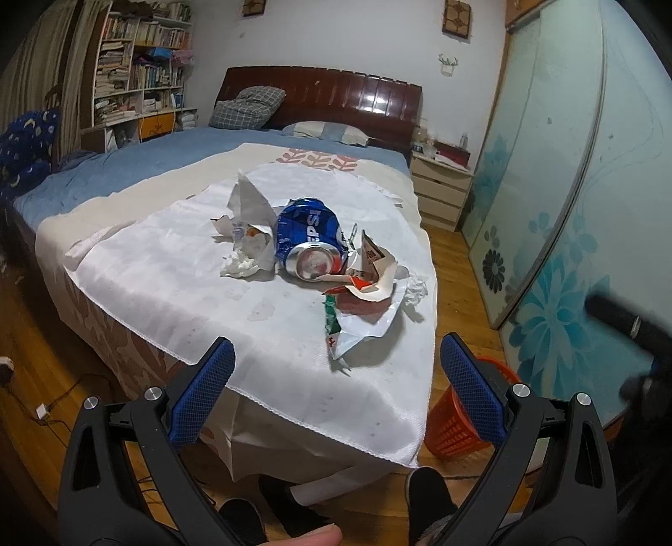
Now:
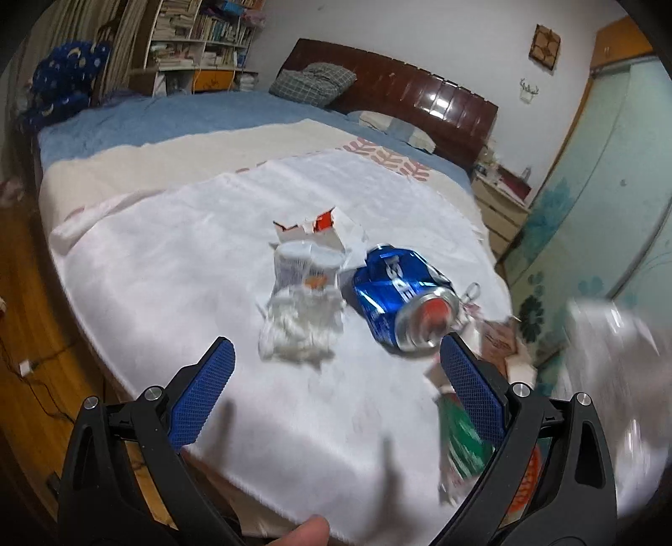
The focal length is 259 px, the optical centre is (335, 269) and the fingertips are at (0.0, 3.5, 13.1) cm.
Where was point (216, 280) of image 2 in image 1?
[175, 260]
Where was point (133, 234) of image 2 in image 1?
[119, 248]
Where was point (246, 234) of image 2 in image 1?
[195, 234]
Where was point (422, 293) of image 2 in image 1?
[300, 243]
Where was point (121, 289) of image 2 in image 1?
[117, 274]
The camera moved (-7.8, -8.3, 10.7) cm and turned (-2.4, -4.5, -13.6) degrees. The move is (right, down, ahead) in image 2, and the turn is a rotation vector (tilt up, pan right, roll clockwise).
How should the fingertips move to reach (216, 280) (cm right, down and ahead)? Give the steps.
Same point in image 1: (175, 260)
Lens distortion: too large to triangulate
Depth by eye ≈ 21.1 cm
Right of the camera ≈ -10.5 cm
Down from the camera ≈ 1.0 cm
From the fingertips = (right, down, depth) − fingertips = (-10.5, 1.0, 21.1) − (0.0, 3.5, 13.1) = (-10.5, -2.5, 8.0) cm
Between the fingers? no
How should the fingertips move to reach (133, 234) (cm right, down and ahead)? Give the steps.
Same point in image 1: (119, 248)
Lens distortion: too large to triangulate
Depth by eye ≈ 21.0 cm
Right of the camera ≈ -21.4 cm
Down from the camera ≈ -3.7 cm
From the fingertips = (right, down, depth) − fingertips = (-21.4, -3.7, 21.0) − (0.0, 3.5, 13.1) = (-21.4, -7.2, 7.9) cm
Between the fingers? no
